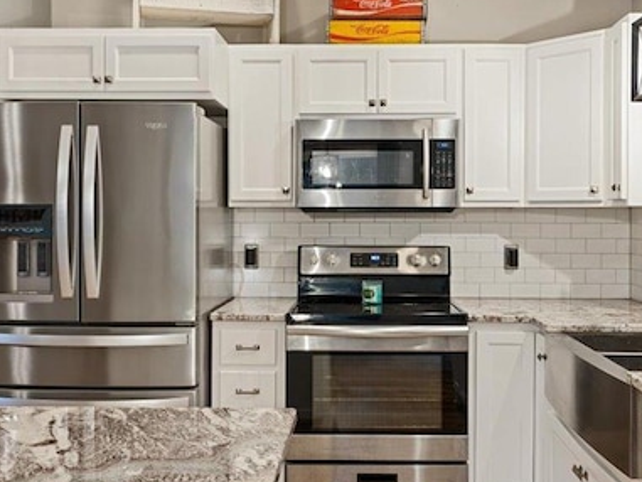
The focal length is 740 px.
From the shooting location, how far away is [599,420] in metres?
2.30

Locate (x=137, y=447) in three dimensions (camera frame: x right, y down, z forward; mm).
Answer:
(-320, 360, 1319)

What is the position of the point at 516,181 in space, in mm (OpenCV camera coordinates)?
(899, -276, 3342)

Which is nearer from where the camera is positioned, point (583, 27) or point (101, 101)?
point (101, 101)

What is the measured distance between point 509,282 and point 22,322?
2245 mm

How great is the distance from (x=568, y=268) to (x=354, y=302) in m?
1.09

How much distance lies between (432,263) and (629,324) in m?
1.08

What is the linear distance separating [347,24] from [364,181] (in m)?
0.73

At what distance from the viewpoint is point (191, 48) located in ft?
10.00

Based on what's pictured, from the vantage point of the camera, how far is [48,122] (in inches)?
111

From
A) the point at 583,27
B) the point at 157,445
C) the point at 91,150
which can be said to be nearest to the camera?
the point at 157,445

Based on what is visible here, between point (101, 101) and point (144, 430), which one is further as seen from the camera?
point (101, 101)

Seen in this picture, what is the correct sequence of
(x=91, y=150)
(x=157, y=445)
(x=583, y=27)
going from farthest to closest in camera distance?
(x=583, y=27)
(x=91, y=150)
(x=157, y=445)

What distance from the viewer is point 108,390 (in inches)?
114

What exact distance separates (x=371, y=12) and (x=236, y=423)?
2352mm

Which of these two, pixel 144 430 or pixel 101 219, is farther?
pixel 101 219

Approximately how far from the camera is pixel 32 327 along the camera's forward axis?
2876 millimetres

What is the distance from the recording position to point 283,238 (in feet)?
12.1

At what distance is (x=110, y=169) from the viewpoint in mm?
2844

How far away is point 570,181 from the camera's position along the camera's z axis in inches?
126

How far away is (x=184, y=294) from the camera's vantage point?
2.89m

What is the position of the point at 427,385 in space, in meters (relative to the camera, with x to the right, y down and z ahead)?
(0.44, 0.60, 3.09)

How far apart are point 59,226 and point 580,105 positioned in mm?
2206
